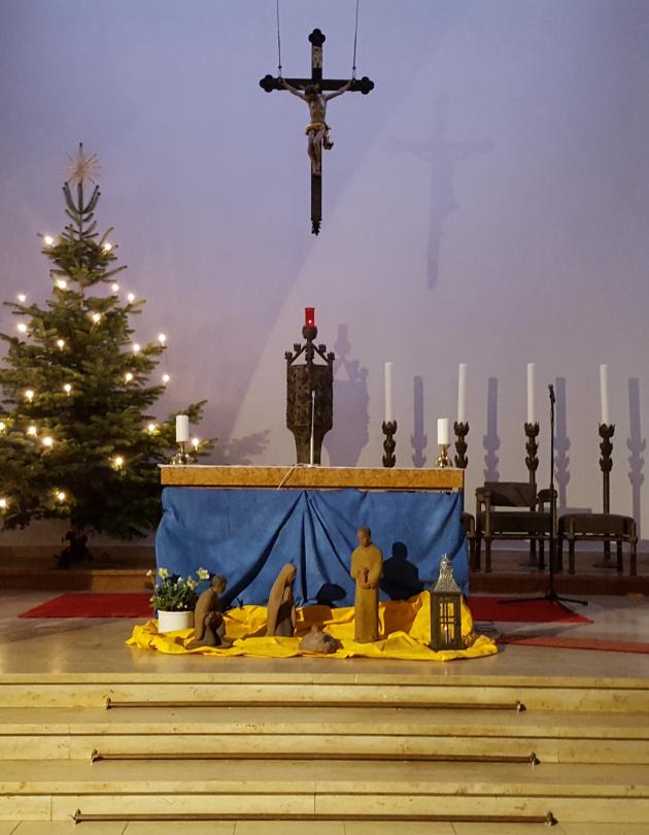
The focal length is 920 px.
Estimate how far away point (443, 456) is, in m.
5.59
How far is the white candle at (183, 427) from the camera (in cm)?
577.7
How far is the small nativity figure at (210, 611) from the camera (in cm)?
496.1
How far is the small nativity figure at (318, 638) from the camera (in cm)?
481.2
